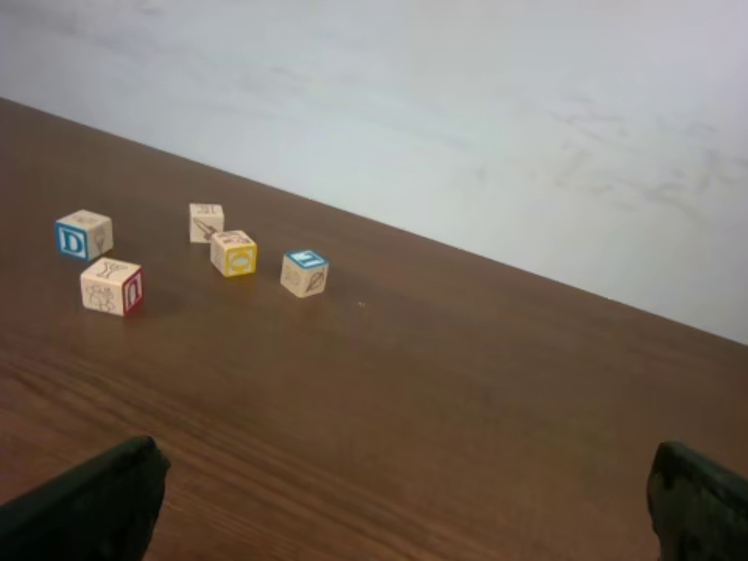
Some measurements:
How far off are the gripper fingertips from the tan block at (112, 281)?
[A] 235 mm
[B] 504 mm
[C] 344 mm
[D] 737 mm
[C]
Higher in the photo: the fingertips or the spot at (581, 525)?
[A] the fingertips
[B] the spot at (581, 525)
[A]
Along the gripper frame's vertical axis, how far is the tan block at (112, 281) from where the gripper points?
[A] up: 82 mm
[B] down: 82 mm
[B]
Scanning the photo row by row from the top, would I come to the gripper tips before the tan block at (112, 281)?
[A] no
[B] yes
[A]
